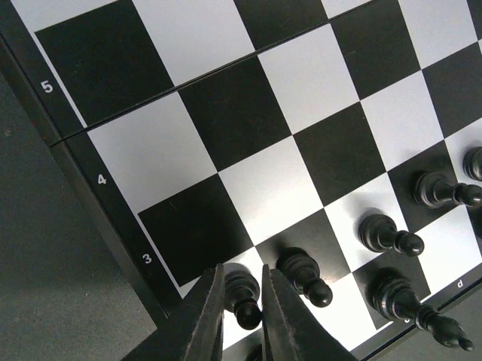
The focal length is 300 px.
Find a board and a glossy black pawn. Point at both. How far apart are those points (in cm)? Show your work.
Board: pixel (221, 131), depth ≈ 10.5 cm
Glossy black pawn: pixel (379, 235), depth ≈ 11.5 cm
Gap in the image plane ≈ 7.3 cm
Depth gap = 11.5 - 10.5 = 1.0 cm
Straight-line distance = sqrt(gap in the image plane^2 + depth gap^2) = sqrt(7.3^2 + 1.0^2) = 7.4 cm
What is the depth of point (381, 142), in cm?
12.0
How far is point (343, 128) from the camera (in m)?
0.116
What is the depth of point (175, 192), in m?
0.104
